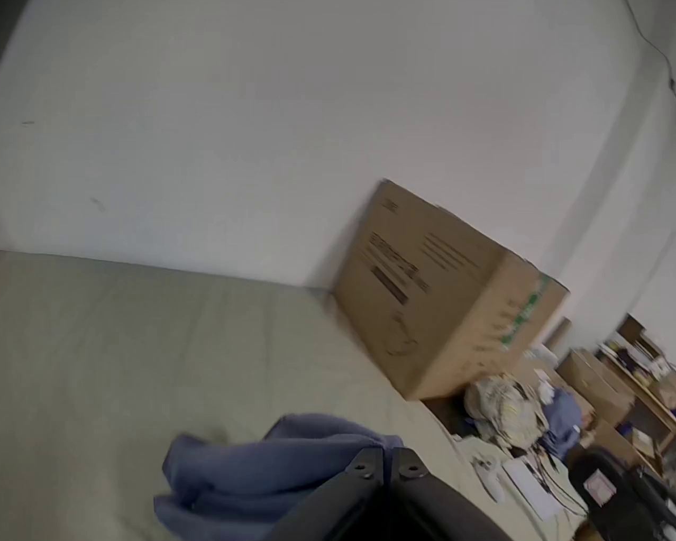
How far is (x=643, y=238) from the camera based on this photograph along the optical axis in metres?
1.754

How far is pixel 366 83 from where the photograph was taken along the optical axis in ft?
3.010

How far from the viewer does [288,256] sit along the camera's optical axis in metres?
1.149

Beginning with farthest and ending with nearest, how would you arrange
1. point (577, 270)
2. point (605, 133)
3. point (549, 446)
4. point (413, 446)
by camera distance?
1. point (577, 270)
2. point (605, 133)
3. point (549, 446)
4. point (413, 446)

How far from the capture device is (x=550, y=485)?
1.934 ft

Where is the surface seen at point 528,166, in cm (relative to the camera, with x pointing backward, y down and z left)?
(-136.6, -61.4, -99.7)

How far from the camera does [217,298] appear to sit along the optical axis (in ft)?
3.000

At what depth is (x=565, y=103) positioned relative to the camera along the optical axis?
1208 millimetres

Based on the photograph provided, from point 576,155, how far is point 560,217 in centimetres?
47.6

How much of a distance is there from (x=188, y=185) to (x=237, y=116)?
10.16 inches

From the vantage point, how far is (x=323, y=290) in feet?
4.188

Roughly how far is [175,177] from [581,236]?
2.395m

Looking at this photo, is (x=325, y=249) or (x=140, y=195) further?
(x=325, y=249)

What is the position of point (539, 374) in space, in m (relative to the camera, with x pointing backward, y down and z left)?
(-1.203, 0.499, -0.998)

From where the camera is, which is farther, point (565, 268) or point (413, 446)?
point (565, 268)

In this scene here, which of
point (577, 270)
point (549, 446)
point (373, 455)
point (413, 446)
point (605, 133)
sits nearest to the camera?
point (373, 455)

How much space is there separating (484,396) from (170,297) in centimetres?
100.1

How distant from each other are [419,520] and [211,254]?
3.518 feet

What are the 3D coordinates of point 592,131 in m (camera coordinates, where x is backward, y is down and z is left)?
(-1.385, -1.031, -1.601)

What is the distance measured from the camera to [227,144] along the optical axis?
868 mm

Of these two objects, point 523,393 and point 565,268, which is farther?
point 565,268

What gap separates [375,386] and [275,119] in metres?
0.872

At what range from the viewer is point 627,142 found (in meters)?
1.426
